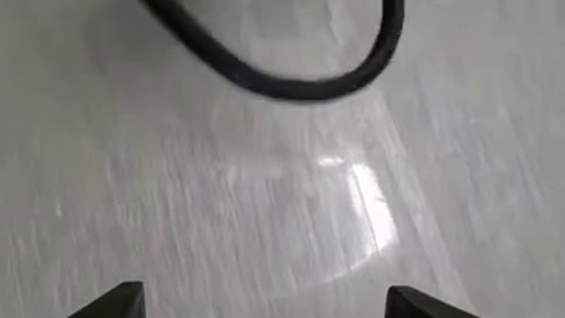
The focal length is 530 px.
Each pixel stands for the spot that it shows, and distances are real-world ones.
**Question:** For the log: distance between the spot at pixel <211, 304> and the spot at pixel <505, 259>?
**Answer:** 13.2cm.

**Question:** What is the distance between the camera and the spot at pixel <505, 259>?
**Answer:** 24.3cm.

**Question:** Depth reading at the spot at pixel <150, 215>?
**Answer:** 24.5cm.

**Question:** What distance is the spot at pixel <562, 297> from the camera at?
**Answer:** 23.9cm.

**Question:** How far off is the spot at pixel <28, 169> from whoever took this picture?
**Answer:** 25.1cm.

**Question:** How much distance separates the camera from the spot at pixel <326, 84>?
**Answer:** 26.8cm.

**Question:** I want to know how far the spot at pixel <426, 222> is from the camera.
**Answer:** 24.8cm.

